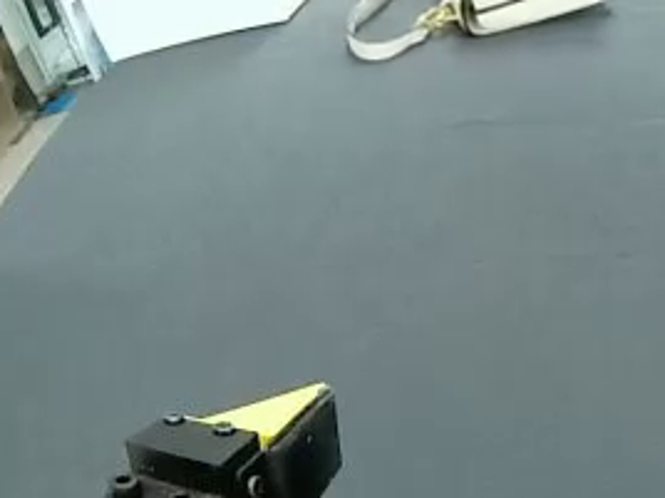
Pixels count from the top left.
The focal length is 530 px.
Input: the camera and the surface at (363,315) more than 0.6 m apart?
(a) No
(b) Yes
Output: (a)
Input: the camera and the surface at (102,211) more than 0.6 m apart?
(a) No
(b) Yes
Output: (a)
Input: the camera and the surface at (125,261) more than 0.6 m apart?
(a) Yes
(b) No
Output: (b)
Input: the camera and the surface at (450,291) more than 0.1 m apart?
(a) Yes
(b) No
Output: (a)
Input: the camera and the surface at (562,209) more than 0.5 m apart?
(a) No
(b) Yes
Output: (a)
Input: the camera and the surface at (614,358) more than 0.089 m apart?
(a) No
(b) Yes
Output: (b)
Input: Estimate depth: the surface at (626,427).
(a) 0.179 m
(b) 0.710 m
(c) 0.357 m
Output: (a)
Input: Find the real distance, not the image one, between the surface at (125,261) and the surface at (363,315).
(a) 0.198 m
(b) 0.116 m
Output: (a)
